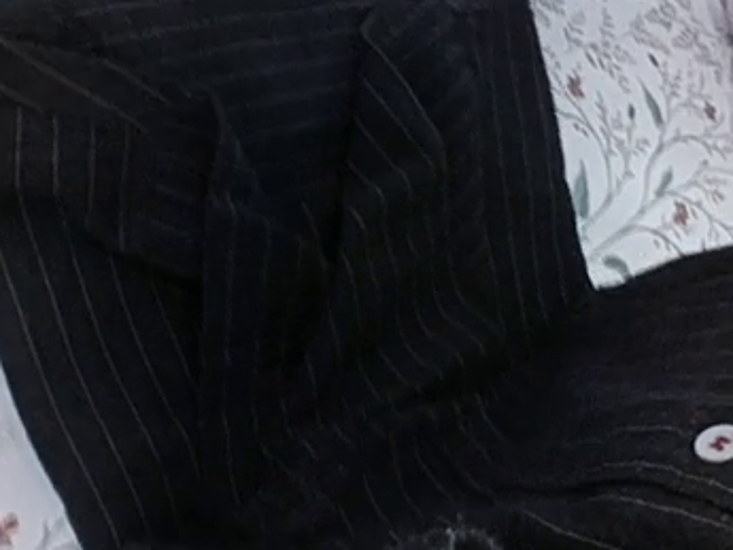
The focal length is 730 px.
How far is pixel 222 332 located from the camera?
22.9 centimetres

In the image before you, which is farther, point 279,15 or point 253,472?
point 279,15

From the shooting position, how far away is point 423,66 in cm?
28.0

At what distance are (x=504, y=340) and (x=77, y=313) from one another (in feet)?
0.527

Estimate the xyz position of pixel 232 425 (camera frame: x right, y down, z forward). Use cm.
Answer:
(-4.4, 4.9, 22.9)

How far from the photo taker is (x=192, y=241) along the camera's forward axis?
0.229 m

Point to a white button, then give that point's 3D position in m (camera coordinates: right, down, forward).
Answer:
(719, 444), at (0.073, 0.036, 0.136)

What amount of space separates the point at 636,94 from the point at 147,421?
323 millimetres

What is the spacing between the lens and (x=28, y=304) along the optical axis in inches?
8.09

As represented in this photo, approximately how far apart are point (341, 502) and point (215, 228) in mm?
96

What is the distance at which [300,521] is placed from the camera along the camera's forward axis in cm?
22.0

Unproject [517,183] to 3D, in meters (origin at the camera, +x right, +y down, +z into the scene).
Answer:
(0.065, -0.039, 0.305)

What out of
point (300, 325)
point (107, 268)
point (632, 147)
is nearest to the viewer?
point (107, 268)

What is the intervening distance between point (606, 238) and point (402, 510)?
0.207 meters

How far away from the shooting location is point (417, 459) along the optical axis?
0.233 metres

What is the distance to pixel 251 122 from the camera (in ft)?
0.812

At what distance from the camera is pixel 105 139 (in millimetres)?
213

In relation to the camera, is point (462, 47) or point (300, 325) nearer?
point (300, 325)
